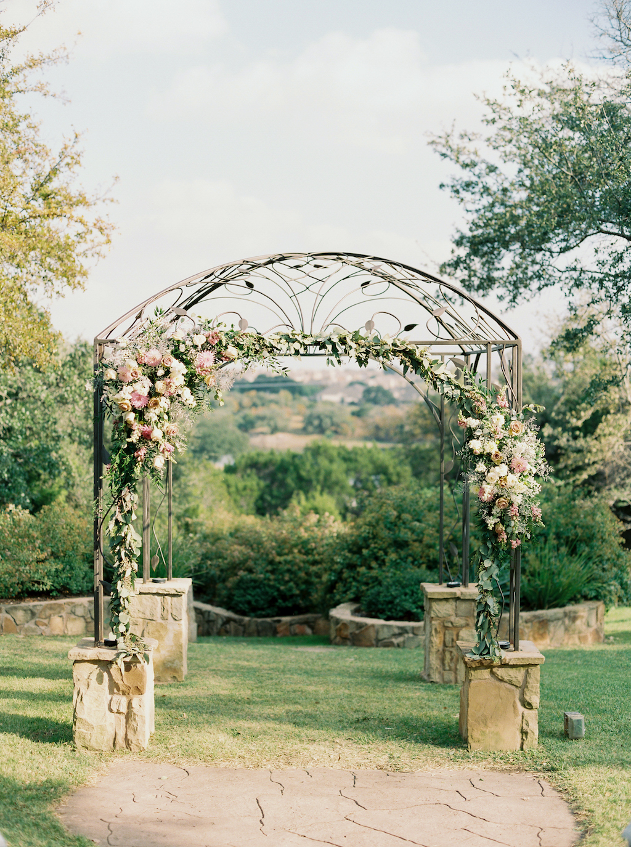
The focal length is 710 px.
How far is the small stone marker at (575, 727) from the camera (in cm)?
440.6
